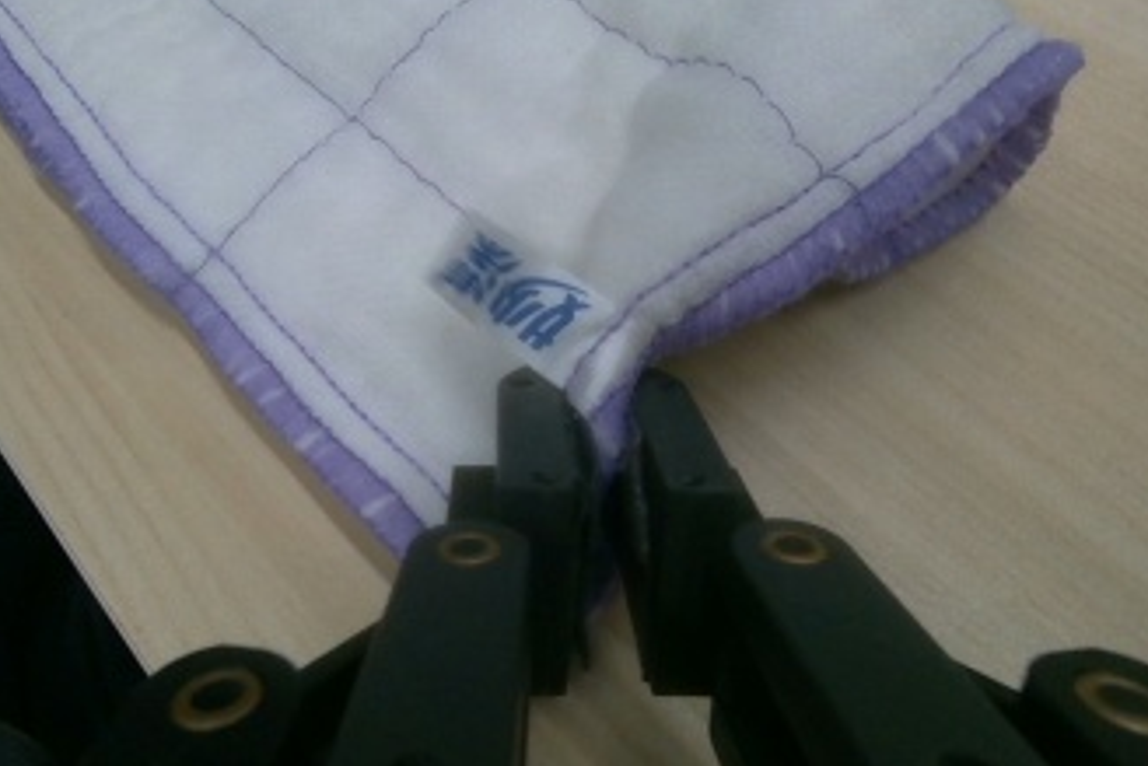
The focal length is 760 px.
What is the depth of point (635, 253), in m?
0.095
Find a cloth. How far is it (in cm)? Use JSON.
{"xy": [701, 131], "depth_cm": 9.9}
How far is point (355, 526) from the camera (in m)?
0.096
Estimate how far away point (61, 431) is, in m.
0.123
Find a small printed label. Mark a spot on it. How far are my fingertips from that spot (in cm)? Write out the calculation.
Where the fingertips would meet: pixel (573, 418), depth: about 11.2 cm
Small printed label: pixel (516, 295), depth: about 9.8 cm
Ahead = object depth - fingertip depth = 9.8 - 11.2 = -1.4 cm
Right of the fingertips: about -0.8 cm
Down from the fingertips: about -1.7 cm
Distance = sqrt(ahead^2 + right^2 + down^2) = sqrt((-1.4)^2 + (-0.8)^2 + (-1.7)^2) = 2.3 cm
